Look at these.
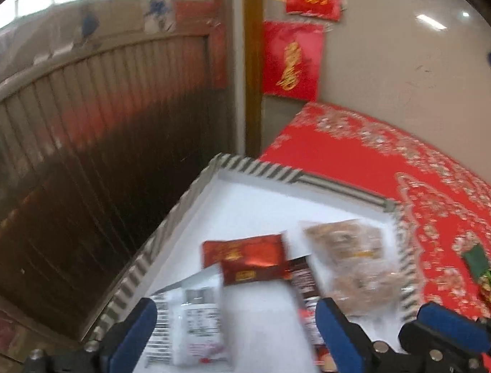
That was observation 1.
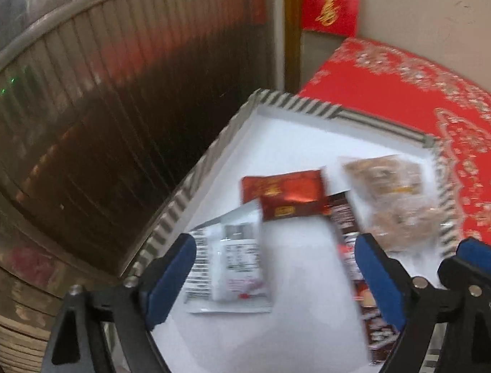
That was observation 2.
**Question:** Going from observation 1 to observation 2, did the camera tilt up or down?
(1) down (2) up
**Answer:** 1

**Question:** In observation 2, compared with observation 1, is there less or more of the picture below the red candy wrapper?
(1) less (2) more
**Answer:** 2

